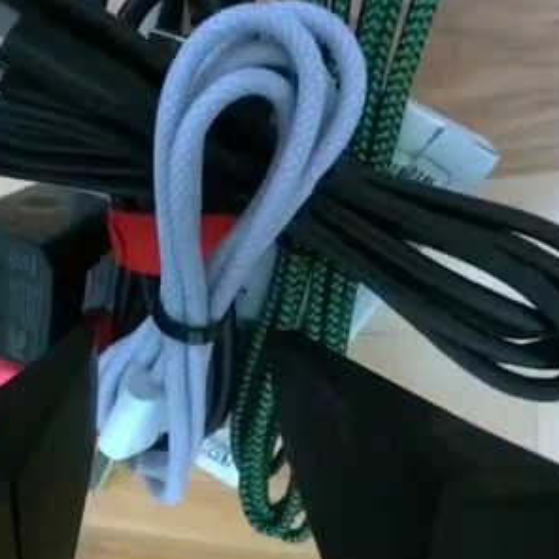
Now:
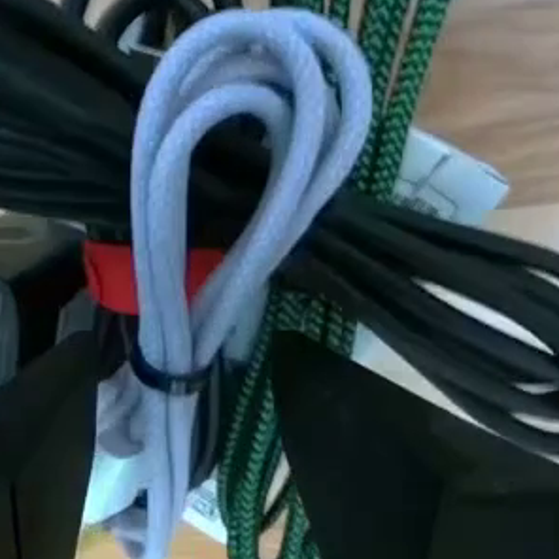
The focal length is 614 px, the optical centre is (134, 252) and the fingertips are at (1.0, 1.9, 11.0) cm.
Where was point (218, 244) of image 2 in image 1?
[230, 211]
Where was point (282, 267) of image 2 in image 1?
[288, 231]
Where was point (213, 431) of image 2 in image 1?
[226, 381]
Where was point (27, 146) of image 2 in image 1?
[59, 124]
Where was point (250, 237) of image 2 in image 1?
[257, 206]
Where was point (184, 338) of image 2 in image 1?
[200, 294]
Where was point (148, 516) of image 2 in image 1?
[168, 454]
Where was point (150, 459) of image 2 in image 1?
[170, 403]
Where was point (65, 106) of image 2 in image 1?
[92, 88]
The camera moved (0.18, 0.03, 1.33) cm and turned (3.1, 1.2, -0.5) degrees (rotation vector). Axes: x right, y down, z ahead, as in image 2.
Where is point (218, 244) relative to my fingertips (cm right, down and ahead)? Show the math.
In image 1: (230, 211)
Lens distortion: small
Without the rotation = (230, 211) rotated by (-3.1, -1.2, 0.5) degrees = (217, 245)
Disparity in x = 217 − 218 = -1 px, too small to triangulate
Depth by eye ≈ 10.3 cm
Right of the camera = (x − centre x) × depth / focal length = (218 − 134) × 10.3 / 614 = 1.4 cm
Down from the camera = (y − centre y) × depth / focal length = (244 − 252) × 10.3 / 614 = -0.1 cm
Offset = (right, down, depth) − fingertips = (1.4, -0.1, 10.3) − (1.0, 1.9, 11.0) = (0.4, -2.0, -0.7) cm
Between the fingers? no
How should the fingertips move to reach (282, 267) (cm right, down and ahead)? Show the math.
In image 1: (288, 231)
Lens distortion: small
Without the rotation = (288, 231) rotated by (-3.1, -1.2, 0.5) degrees = (274, 266)
Disparity in x = 274 − 282 = -8 px, too small to triangulate
Depth by eye ≈ 10.6 cm
Right of the camera = (x − centre x) × depth / focal length = (282 − 134) × 10.6 / 614 = 2.6 cm
Down from the camera = (y − centre y) × depth / focal length = (267 − 252) × 10.6 / 614 = 0.3 cm
Offset = (right, down, depth) − fingertips = (2.6, 0.3, 10.6) − (1.0, 1.9, 11.0) = (1.6, -1.6, -0.4) cm
Between the fingers? maybe
